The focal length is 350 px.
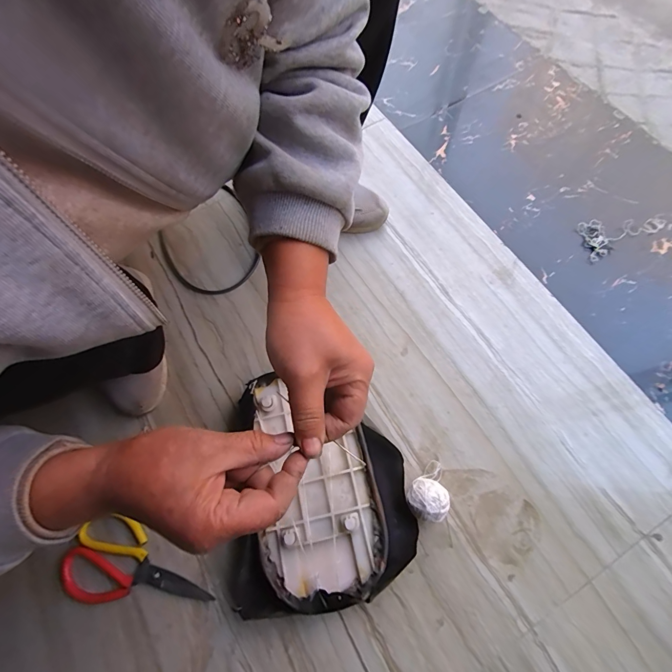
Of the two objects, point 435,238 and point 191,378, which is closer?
point 191,378

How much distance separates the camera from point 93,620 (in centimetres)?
45.0

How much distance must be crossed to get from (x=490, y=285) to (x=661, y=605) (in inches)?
18.21

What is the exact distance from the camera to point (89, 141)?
0.562 ft

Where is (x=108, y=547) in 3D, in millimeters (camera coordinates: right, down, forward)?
(-305, 283, 473)

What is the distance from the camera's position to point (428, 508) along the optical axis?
1.414 feet

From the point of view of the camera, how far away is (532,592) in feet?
1.45

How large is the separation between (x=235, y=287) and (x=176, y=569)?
41.1 cm

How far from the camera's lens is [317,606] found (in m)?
0.41

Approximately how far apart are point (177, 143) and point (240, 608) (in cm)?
48.7

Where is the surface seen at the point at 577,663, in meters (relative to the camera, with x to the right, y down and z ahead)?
(0.283, 0.384, 0.414)

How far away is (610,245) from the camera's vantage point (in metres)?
0.60

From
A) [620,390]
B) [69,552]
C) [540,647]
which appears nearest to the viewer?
[540,647]

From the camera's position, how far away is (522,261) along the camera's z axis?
59.6 cm

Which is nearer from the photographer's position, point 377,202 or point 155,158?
point 155,158

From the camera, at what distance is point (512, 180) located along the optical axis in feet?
2.12

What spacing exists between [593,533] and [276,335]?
1.657ft

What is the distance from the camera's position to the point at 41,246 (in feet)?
0.52

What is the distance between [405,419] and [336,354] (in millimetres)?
308

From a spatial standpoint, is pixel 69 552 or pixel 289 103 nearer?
pixel 289 103

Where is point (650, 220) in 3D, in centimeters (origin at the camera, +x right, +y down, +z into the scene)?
(54.0, -19.9, 60.6)

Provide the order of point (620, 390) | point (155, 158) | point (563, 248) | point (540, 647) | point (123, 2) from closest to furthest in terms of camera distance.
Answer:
point (123, 2) < point (155, 158) < point (540, 647) < point (620, 390) < point (563, 248)

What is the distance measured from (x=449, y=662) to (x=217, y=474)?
41.9 cm
